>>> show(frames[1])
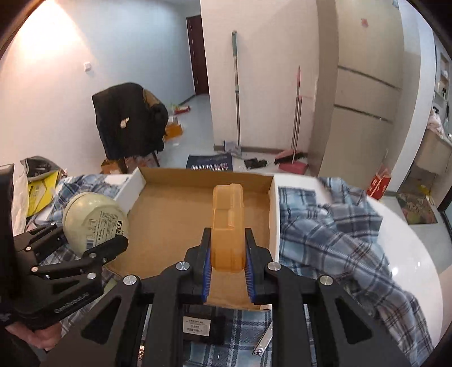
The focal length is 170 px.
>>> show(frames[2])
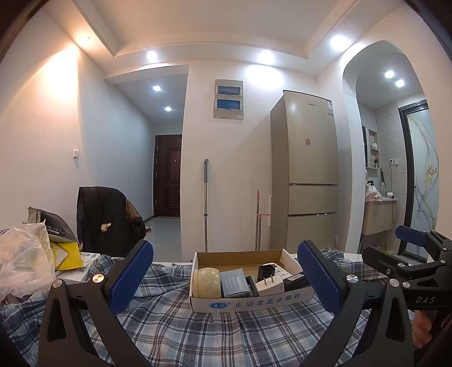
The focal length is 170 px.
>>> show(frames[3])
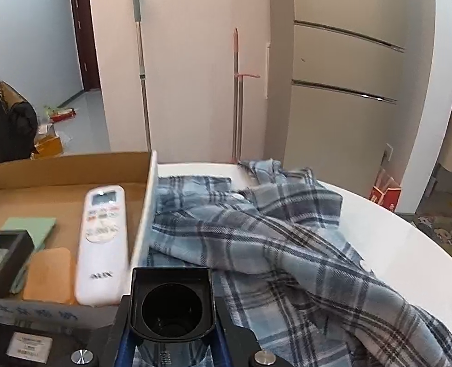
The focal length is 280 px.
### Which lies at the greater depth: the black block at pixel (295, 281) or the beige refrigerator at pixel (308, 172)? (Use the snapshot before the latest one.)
beige refrigerator

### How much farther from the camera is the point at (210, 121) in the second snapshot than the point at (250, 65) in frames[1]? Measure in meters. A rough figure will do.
0.59

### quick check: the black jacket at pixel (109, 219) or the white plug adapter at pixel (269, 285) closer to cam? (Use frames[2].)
white plug adapter

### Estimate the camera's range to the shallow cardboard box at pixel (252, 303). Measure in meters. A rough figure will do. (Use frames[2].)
0.25

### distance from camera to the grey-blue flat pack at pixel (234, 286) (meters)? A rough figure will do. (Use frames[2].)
0.29

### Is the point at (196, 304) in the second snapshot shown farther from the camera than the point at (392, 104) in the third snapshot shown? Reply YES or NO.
NO

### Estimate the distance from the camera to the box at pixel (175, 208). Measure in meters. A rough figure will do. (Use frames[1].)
0.27

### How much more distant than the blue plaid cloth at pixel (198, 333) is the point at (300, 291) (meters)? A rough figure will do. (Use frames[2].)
0.07

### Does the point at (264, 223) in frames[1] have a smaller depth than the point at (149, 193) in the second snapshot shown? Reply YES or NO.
YES

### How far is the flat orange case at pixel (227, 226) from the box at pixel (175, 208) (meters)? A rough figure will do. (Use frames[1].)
0.19

